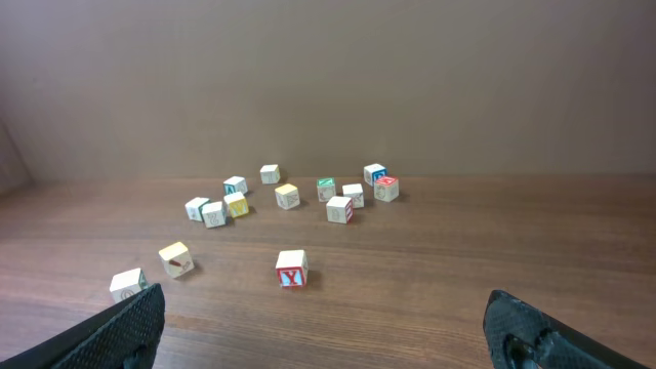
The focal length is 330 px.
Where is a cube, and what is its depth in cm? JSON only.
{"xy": [292, 259], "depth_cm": 38.4}
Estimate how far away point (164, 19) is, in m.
0.606
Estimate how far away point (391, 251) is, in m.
0.424
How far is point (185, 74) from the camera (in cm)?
64.7
